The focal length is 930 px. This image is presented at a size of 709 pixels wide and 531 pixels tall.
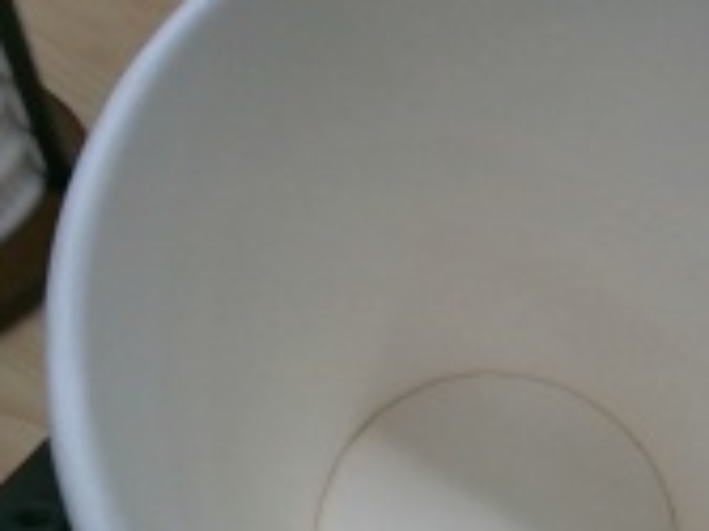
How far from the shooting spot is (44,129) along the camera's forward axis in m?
0.243

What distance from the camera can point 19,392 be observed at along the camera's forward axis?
22.9 centimetres

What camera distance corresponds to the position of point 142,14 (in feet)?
1.076

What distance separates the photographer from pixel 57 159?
0.250 meters

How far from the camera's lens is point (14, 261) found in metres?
0.241

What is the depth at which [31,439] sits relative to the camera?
0.220m

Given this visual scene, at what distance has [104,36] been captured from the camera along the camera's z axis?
1.053 feet
